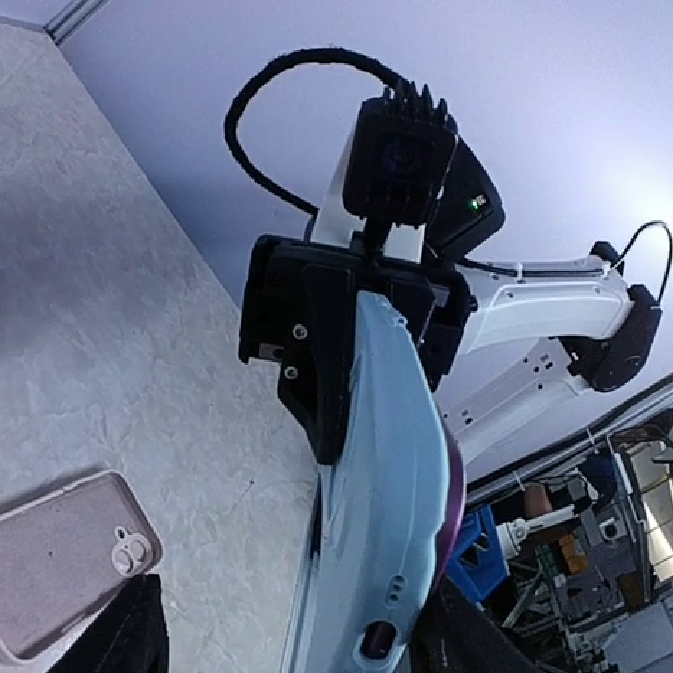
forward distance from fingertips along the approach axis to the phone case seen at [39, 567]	10.3 centimetres
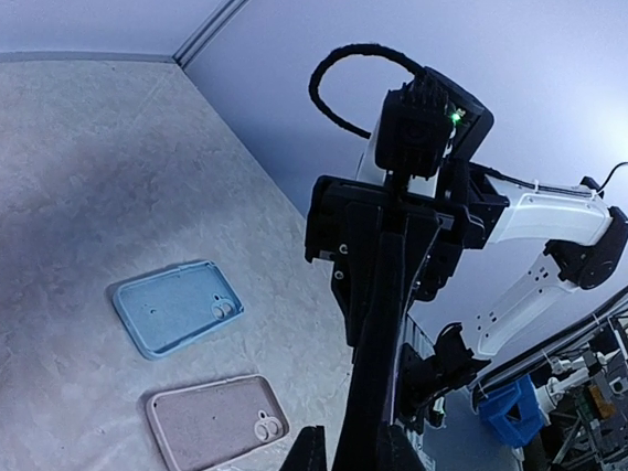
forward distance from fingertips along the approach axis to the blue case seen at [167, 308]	22.9 centimetres
